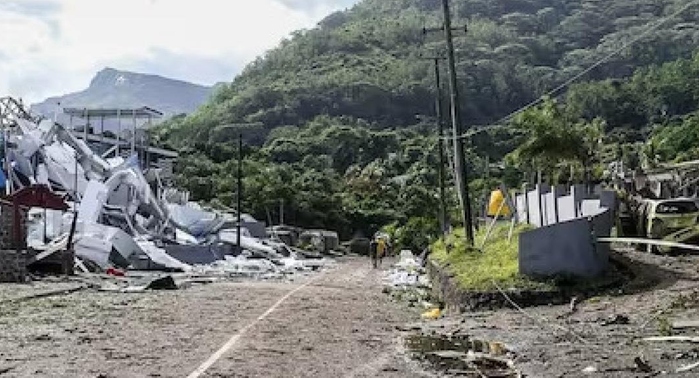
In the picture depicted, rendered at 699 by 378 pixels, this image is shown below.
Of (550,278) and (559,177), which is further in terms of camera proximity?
(559,177)

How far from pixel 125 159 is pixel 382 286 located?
3218cm

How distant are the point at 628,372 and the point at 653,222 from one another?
14.4m

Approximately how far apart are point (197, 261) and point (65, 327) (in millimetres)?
33453

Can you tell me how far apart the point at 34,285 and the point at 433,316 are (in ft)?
44.6

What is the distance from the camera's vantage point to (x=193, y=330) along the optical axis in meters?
16.4

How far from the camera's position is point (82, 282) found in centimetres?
3049

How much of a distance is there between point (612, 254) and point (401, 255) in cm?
4436

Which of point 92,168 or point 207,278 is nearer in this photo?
point 207,278

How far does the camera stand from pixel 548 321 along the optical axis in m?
17.0

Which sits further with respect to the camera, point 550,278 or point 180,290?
point 180,290

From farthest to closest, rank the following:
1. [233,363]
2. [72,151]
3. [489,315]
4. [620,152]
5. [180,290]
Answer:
[620,152] > [72,151] > [180,290] > [489,315] > [233,363]

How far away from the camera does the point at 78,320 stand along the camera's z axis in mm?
18371

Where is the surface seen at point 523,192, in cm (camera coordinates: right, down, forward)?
(723, 15, 3935)

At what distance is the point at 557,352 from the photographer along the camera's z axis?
13.1 metres

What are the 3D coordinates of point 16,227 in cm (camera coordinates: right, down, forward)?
(-1107, 129, 3090)

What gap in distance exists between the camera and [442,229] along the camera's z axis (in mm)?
62982

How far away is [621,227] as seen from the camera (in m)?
25.2

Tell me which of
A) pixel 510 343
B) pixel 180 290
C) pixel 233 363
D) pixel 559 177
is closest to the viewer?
pixel 233 363

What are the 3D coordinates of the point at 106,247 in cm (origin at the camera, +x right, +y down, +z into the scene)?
(-1041, 250, 3997)

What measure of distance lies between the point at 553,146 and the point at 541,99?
7.19 meters

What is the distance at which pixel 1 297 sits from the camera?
2326 centimetres

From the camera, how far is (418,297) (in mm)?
28935
